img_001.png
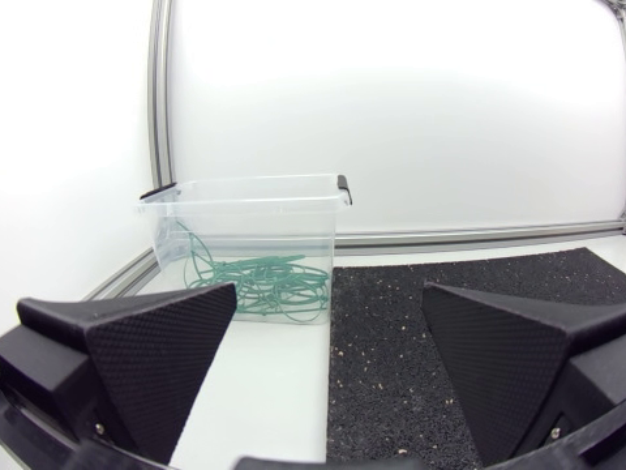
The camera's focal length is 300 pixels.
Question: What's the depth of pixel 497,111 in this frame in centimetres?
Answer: 52.2

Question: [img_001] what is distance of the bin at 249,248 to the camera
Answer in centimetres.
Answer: 34.7

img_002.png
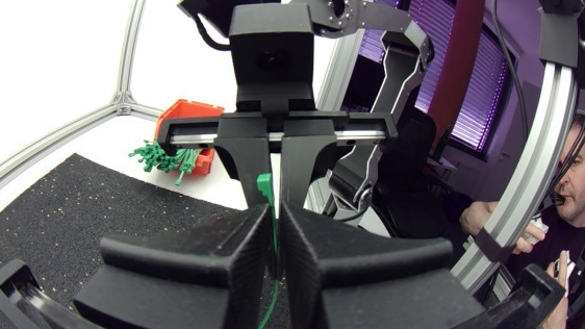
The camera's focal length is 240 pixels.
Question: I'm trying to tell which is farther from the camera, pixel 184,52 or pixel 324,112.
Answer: pixel 184,52

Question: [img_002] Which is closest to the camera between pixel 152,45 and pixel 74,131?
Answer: pixel 74,131

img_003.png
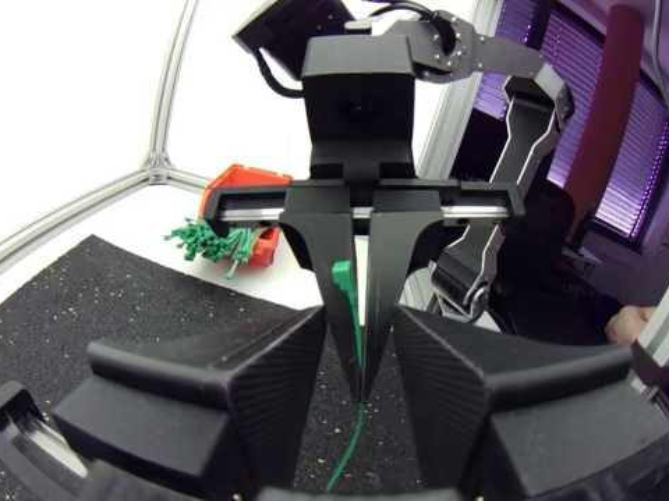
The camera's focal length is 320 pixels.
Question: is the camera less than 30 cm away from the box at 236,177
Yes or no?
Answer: No

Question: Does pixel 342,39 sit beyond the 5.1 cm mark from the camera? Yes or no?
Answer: Yes

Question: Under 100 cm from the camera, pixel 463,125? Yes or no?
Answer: Yes

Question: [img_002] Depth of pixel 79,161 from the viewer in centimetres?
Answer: 37.3

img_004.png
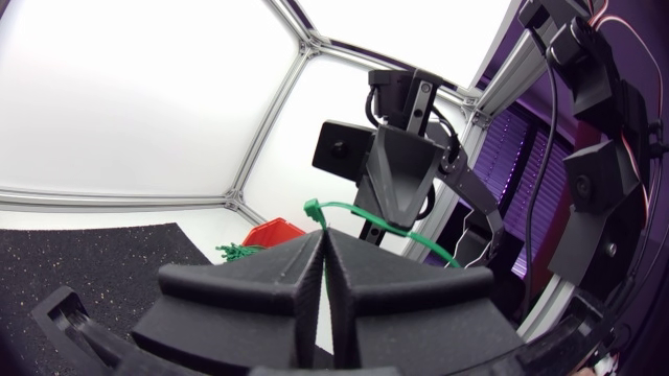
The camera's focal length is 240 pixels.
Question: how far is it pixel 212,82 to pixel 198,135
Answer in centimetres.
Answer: 18.0

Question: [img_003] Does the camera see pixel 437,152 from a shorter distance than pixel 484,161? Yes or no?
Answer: Yes

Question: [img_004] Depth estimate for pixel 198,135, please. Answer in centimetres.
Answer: 69.6

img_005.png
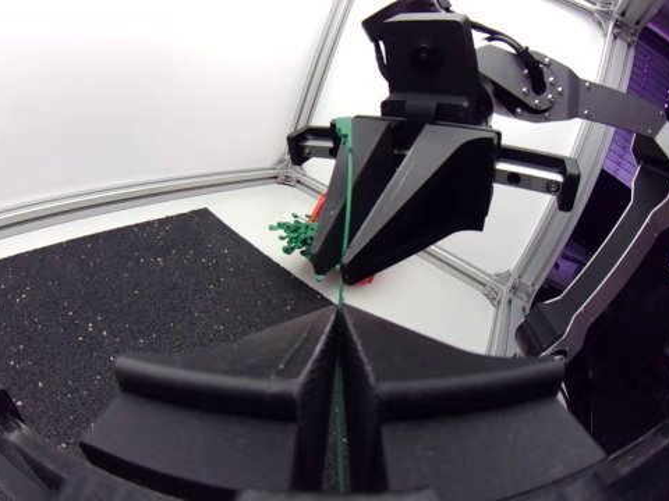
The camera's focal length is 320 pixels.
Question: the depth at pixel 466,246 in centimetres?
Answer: 74.2

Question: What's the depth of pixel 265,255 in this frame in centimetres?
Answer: 54.0

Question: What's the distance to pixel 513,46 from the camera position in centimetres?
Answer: 17.4

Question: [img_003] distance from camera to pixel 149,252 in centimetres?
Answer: 50.2

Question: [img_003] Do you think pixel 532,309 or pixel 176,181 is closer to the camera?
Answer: pixel 176,181

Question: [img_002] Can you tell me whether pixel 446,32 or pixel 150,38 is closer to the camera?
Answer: pixel 150,38

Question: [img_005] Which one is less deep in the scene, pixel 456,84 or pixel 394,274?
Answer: pixel 456,84

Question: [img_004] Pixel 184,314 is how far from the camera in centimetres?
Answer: 3.1

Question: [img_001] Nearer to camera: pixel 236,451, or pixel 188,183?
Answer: pixel 236,451

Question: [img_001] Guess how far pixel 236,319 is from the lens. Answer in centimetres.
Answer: 39.3

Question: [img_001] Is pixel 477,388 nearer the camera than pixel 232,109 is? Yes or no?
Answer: Yes

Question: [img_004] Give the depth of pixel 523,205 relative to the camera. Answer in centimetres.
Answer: 189.3

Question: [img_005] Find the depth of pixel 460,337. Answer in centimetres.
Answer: 52.0

